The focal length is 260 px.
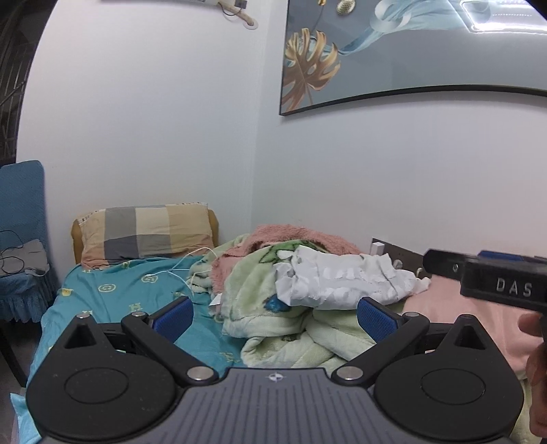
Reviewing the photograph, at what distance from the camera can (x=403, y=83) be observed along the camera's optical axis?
2.100 feet

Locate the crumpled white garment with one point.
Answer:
[348, 280]

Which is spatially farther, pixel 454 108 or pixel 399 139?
pixel 399 139

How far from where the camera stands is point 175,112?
4.013ft

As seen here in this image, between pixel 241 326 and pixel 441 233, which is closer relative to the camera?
pixel 241 326

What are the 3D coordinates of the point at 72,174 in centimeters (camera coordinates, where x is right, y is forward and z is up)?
(-109.5, 100.3, 33.8)

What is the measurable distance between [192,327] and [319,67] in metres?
1.12

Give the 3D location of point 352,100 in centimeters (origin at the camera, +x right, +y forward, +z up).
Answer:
(29.0, 85.3, 52.6)

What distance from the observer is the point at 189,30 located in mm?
1100

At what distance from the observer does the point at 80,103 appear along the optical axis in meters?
0.92

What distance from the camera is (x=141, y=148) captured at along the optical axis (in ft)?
3.86

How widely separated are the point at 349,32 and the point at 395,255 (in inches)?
35.39

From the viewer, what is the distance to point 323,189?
104.2 cm

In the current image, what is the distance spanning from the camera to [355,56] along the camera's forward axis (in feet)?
2.52

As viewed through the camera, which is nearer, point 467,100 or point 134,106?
point 467,100

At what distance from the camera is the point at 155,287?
826mm

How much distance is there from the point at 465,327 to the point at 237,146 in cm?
153.4

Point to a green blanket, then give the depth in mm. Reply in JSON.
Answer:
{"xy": [259, 307], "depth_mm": 525}

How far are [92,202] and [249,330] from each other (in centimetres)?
117.0
